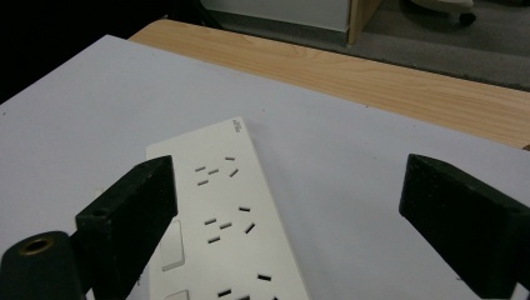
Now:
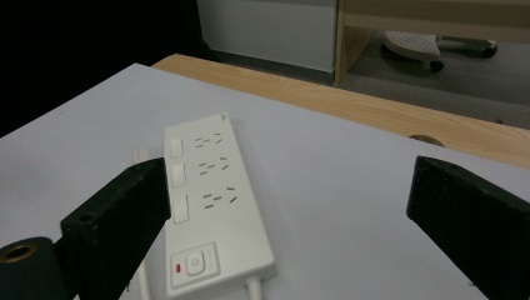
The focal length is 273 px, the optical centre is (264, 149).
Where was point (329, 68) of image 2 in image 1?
[343, 26]
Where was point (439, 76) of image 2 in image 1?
[470, 32]
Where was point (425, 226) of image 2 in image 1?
on the gripper
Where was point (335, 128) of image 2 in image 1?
[411, 137]
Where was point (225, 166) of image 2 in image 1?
[249, 225]
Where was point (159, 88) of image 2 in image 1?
[140, 72]
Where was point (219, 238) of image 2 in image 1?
out of view
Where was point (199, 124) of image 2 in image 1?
[200, 139]
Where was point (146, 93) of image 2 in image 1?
[123, 80]
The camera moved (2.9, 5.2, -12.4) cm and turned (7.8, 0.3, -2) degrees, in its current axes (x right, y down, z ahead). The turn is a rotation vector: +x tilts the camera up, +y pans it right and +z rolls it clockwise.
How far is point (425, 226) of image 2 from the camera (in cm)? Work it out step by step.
In image 1: it moves with the camera, so can't triangulate
Depth by eye ≈ 8.9 cm
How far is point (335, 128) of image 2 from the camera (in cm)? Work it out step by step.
In image 1: (411, 137)
Lens distortion: small
With the camera's turn undone = (411, 137) rotated by (-7.8, -0.3, 2) degrees = (410, 179)
Parallax in x = 410 - 335 = 75 px
Pixels from centre = 410 - 264 = 146 px
Depth = (focal length * move right - pixels from centre * move ahead) / parallax = (273 * 2.9 - 146 * (-12.4)) / 75 = (791.7 - (-1810.4)) / 75 = 2602.1 / 75 = 34.7 cm
